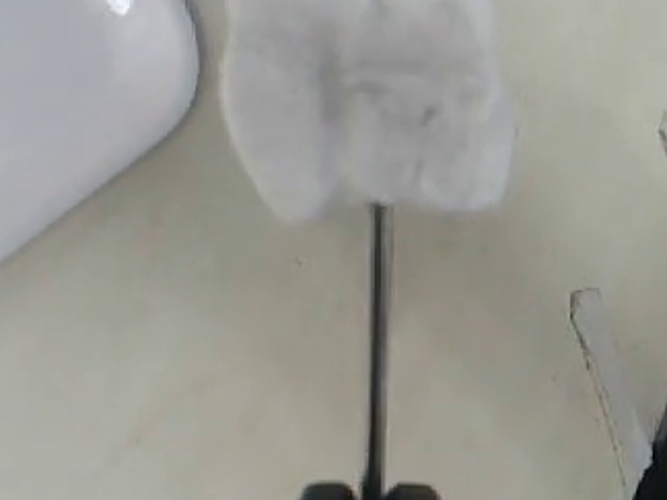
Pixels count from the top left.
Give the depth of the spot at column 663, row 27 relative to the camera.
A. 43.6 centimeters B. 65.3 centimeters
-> A. 43.6 centimeters
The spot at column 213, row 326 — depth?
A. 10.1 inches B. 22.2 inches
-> A. 10.1 inches
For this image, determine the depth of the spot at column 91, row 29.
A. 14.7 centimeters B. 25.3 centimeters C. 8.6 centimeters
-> B. 25.3 centimeters
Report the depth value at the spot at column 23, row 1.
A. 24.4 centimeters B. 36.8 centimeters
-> A. 24.4 centimeters
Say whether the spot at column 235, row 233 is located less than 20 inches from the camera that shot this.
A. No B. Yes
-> B. Yes
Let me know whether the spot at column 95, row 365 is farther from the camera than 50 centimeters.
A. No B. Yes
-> A. No
